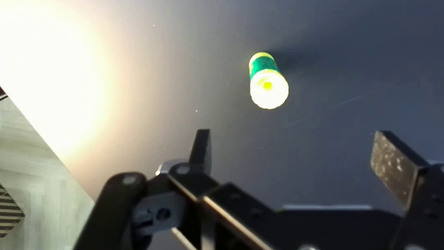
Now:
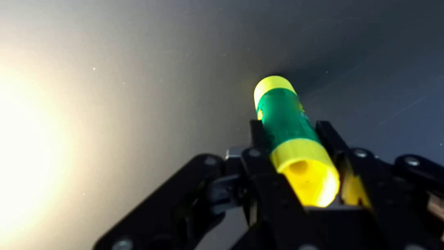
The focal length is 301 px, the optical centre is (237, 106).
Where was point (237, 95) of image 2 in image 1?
[240, 63]
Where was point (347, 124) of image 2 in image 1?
[309, 102]
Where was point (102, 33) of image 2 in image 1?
[166, 2]
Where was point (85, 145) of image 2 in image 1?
[131, 74]
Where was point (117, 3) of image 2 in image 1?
out of view
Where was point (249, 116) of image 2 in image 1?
[244, 80]
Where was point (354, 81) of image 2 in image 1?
[318, 71]
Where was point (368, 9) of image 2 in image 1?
[334, 25]
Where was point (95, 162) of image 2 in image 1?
[134, 88]
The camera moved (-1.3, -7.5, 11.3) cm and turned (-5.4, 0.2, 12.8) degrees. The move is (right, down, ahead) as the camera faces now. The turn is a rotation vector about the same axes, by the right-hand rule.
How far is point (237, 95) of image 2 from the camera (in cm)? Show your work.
Match in image 1: (240, 63)
Lens distortion: small
Without the rotation = (240, 63) rotated by (5.4, -0.2, -12.8) degrees = (226, 34)
Parallax in y = 34 − 95 = -61 px
Pixels from centre = 34 − 106 = -72 px
Depth = (focal length × move down − pixels from centre × move ahead) / parallax = (301 × (-7.5) − (-72) × 11.3) / (-61) = (-2257.5 − (-813.6)) / (-61) = -1443.9 / (-61) = 23.7 cm
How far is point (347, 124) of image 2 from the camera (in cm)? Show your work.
Match in image 1: (309, 102)
Lens distortion: small
Without the rotation = (309, 102) rotated by (5.4, -0.2, -12.8) degrees = (303, 58)
Parallax in y = 58 − 124 = -66 px
Pixels from centre = 58 − 106 = -48 px
Depth = (focal length × move down − pixels from centre × move ahead) / parallax = (301 × (-7.5) − (-48) × 11.3) / (-66) = (-2257.5 − (-542.4)) / (-66) = -1715.1 / (-66) = 26.0 cm
